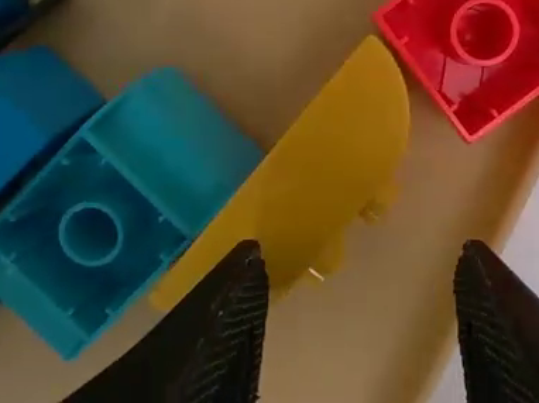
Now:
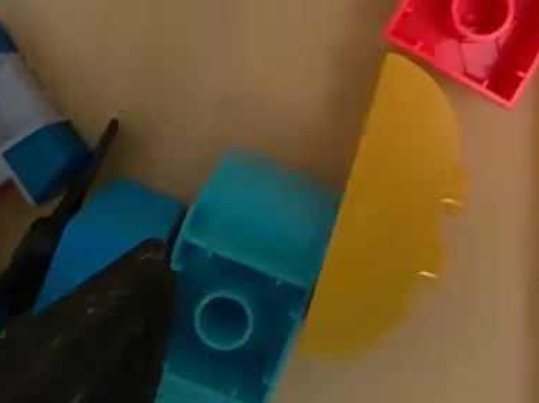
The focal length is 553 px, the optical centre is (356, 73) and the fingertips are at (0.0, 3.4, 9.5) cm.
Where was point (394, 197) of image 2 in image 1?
[310, 181]
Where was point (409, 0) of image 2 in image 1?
out of view
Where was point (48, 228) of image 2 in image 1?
out of view
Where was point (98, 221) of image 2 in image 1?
[1, 81]
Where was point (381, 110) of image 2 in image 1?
[336, 88]
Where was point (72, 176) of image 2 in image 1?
out of view
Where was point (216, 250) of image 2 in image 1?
[110, 160]
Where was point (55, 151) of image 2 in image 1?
out of view
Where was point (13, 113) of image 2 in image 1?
out of view
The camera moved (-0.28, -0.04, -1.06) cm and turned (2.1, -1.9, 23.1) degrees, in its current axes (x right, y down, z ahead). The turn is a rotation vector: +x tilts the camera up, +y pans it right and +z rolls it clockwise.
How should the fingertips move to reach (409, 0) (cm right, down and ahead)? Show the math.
Same point in image 1: out of view, so can't triangulate
Depth ≈ 11.8 cm
Right of the camera = (x − centre x) × depth ÷ focal length = (409 − 356) × 11.8 ÷ 553 = 1.1 cm
Down from the camera = (y − centre y) × depth ÷ focal length = (0 − 73) × 11.8 ÷ 553 = -1.6 cm
Offset = (right, down, depth) − fingertips = (1.1, -1.6, 11.8) − (0.0, 3.4, 9.5) = (1.1, -5.0, 2.3) cm
Between the fingers? no
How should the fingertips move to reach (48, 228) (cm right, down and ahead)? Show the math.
Same point in image 1: out of view, so can't triangulate
Depth ≈ 12.1 cm
Right of the camera = (x − centre x) × depth ÷ focal length = (48 − 356) × 12.1 ÷ 553 = -6.7 cm
Down from the camera = (y − centre y) × depth ÷ focal length = (228 − 73) × 12.1 ÷ 553 = 3.4 cm
Offset = (right, down, depth) − fingertips = (-6.7, 3.4, 12.1) − (0.0, 3.4, 9.5) = (-6.7, 0.0, 2.6) cm
Between the fingers? no
